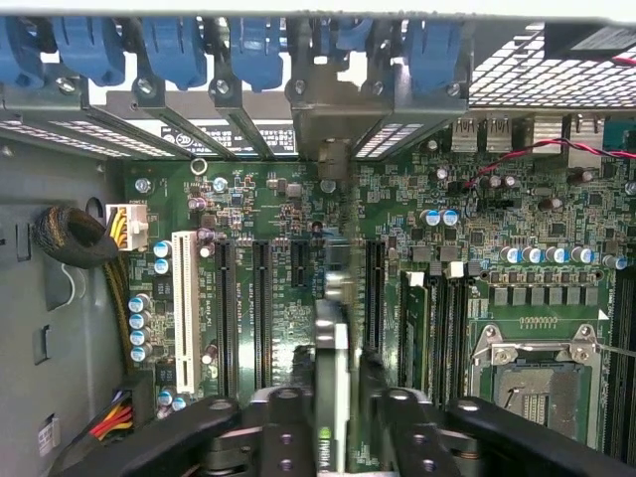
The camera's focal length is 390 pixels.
Along the camera's viewing axis, pixel [522, 384] is 0.223 metres out.
Comparing pixel [320, 32] with the motherboard at [277, 258], the object at greater depth is the motherboard at [277, 258].
The estimated depth of pixel [238, 139] from the camera is 0.166 metres.
The distance from the camera to pixel [436, 28] is 0.086 metres.
